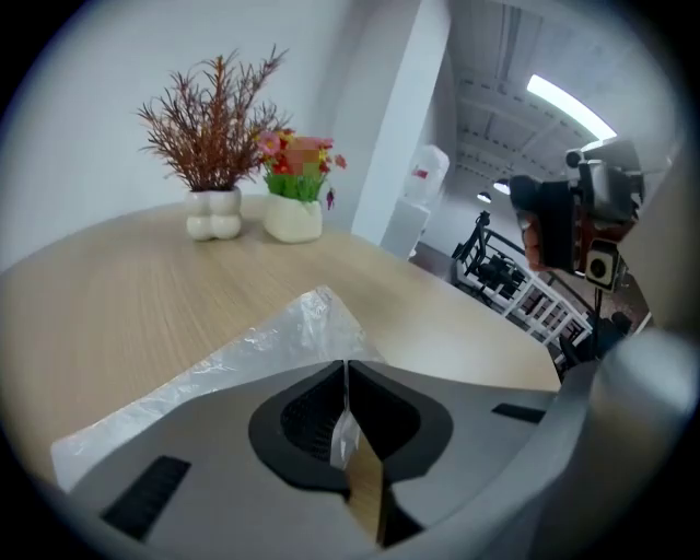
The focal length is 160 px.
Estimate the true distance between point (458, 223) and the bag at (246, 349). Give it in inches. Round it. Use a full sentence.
The segment joining point (458, 223) and the bag at (246, 349) has a length of 193 inches.
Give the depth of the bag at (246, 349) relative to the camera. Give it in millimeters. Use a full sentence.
The bag at (246, 349) appears at a camera distance of 129 millimeters.
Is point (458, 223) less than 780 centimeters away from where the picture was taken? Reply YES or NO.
YES
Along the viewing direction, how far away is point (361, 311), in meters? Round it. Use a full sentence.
The distance from the camera to point (361, 311) is 0.20 meters.
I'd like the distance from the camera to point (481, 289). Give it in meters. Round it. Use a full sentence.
Point (481, 289) has a depth from the camera of 2.09 meters.
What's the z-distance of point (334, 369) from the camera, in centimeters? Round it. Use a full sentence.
Looking through the camera, point (334, 369) is about 9 centimeters away.
